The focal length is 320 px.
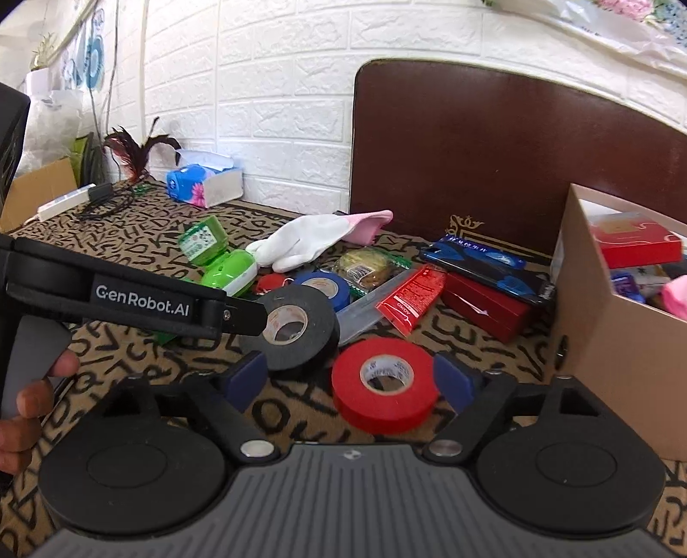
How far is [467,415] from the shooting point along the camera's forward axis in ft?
0.227

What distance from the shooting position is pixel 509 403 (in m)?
0.075

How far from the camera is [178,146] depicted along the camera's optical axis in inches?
24.45

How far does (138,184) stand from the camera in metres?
0.637

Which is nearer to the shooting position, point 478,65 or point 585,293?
point 585,293

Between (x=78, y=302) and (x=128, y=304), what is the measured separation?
1.8 centimetres

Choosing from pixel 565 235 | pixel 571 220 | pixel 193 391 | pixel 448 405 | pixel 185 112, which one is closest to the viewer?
pixel 193 391

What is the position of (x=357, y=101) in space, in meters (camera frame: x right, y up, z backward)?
(0.007, 0.260, -0.415)

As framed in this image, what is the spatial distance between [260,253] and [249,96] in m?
0.375

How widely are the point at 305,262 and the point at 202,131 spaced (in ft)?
1.584

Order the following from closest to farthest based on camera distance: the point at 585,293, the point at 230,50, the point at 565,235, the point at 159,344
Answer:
the point at 585,293, the point at 159,344, the point at 565,235, the point at 230,50

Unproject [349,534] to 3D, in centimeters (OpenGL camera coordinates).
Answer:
(0.0, -3.7, -3.6)

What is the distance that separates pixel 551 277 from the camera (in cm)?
33.3

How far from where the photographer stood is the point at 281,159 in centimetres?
53.4

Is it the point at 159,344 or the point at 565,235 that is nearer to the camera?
the point at 159,344

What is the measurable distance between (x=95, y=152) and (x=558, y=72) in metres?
1.300

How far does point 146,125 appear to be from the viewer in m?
0.674

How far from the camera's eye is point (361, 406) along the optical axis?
0.188 meters

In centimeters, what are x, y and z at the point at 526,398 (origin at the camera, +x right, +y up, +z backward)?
(5.0, -3.4, -7.9)

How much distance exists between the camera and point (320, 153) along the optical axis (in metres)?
0.495

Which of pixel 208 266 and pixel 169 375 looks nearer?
pixel 169 375

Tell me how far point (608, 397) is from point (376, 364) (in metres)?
0.163

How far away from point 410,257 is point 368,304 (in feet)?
0.405
